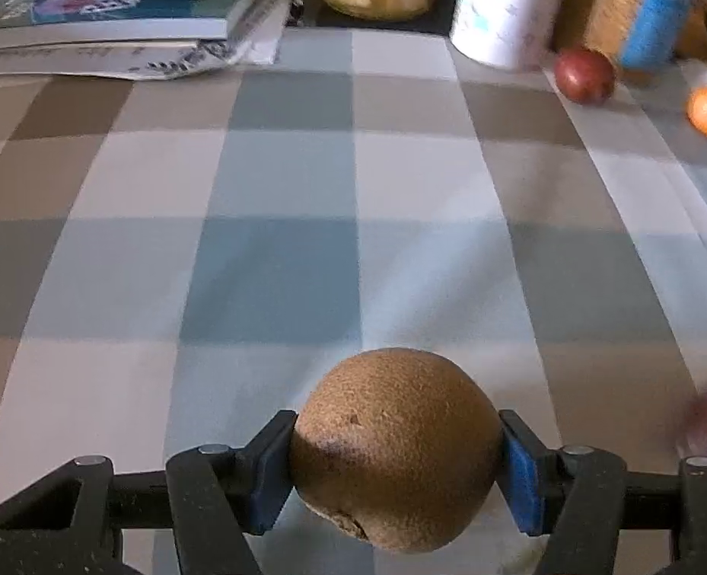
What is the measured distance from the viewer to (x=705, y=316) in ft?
0.705

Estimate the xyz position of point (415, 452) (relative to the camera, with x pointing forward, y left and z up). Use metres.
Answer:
(0.117, -0.013, -0.035)

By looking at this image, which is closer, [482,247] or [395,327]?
[395,327]

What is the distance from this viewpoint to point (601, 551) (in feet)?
0.211

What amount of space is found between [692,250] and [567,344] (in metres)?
0.102

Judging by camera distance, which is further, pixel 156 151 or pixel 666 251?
pixel 156 151

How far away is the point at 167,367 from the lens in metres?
0.185

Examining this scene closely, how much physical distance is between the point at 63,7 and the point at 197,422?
0.338 meters

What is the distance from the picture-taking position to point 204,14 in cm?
32.9

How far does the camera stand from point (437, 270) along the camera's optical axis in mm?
221

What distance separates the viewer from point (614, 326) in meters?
0.208

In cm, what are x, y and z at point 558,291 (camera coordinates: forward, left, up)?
(21.8, -8.2, -0.1)

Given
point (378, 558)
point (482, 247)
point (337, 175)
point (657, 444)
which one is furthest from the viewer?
point (337, 175)

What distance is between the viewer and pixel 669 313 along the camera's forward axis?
21.5 centimetres

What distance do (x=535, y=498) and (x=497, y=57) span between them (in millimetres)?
308

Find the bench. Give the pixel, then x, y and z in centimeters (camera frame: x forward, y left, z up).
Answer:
[275, 282], at (21.2, 2.9, 0.2)

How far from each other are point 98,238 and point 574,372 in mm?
196

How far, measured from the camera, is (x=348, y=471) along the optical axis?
11.9 cm

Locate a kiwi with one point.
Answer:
(396, 450)
